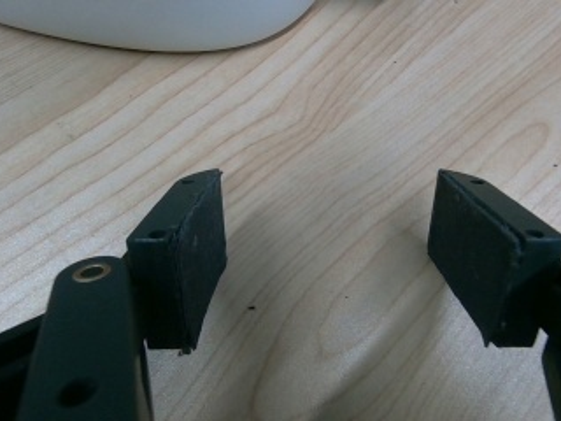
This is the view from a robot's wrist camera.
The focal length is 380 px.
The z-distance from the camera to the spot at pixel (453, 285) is 0.085 metres.
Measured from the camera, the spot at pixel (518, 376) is 0.089 metres away.
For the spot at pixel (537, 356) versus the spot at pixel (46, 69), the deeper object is the spot at pixel (46, 69).
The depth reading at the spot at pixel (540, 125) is 0.122 metres.
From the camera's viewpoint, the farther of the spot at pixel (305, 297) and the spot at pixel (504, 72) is the spot at pixel (504, 72).
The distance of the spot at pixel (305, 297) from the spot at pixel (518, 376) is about 0.056 metres.
